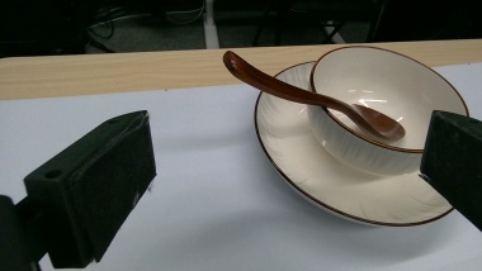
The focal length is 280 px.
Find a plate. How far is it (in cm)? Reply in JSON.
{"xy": [395, 201], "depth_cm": 20.9}
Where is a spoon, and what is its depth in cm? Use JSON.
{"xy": [372, 120], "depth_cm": 22.3}
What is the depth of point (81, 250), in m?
0.060
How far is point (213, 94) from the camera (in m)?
0.285
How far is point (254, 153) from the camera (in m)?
0.238
